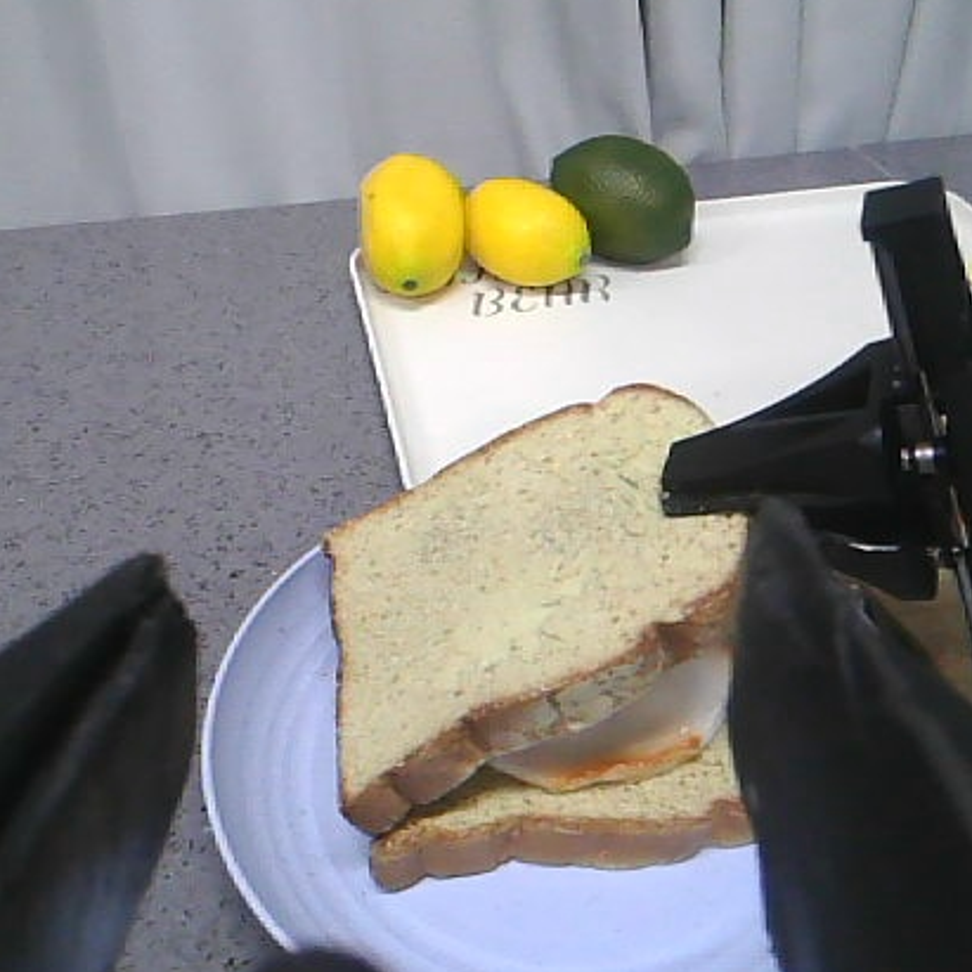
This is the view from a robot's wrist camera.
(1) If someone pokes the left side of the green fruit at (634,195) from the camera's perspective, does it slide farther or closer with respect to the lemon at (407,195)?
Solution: farther
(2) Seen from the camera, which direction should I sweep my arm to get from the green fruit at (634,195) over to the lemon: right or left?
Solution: left
